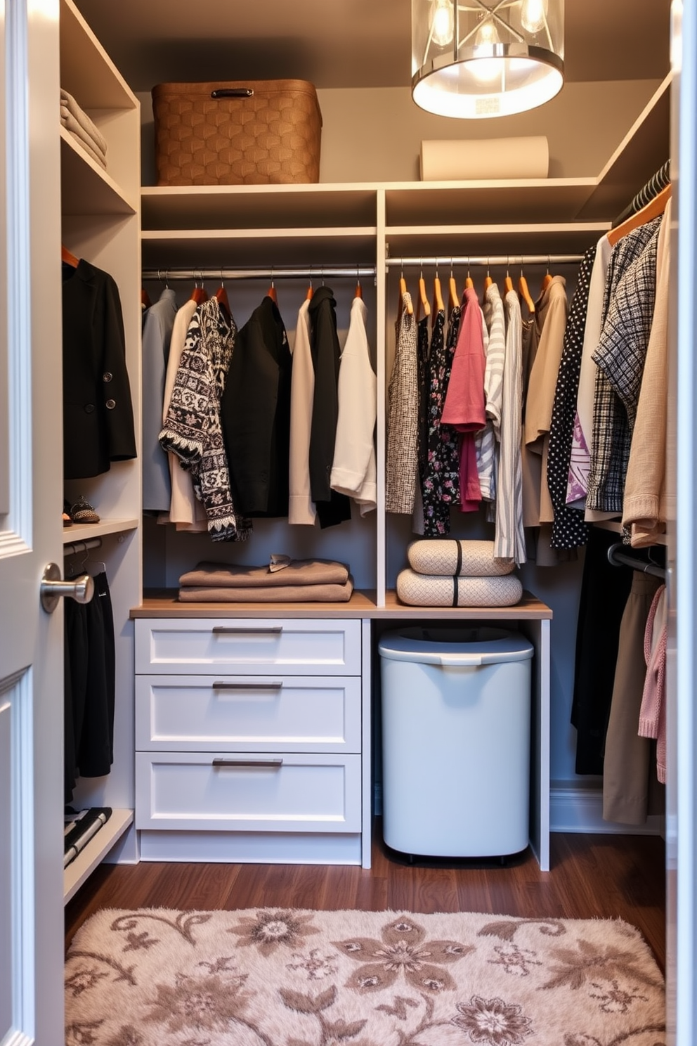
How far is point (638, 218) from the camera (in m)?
1.780
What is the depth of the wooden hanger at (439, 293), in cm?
244.7
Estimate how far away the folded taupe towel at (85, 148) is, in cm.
202.0
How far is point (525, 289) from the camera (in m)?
2.439
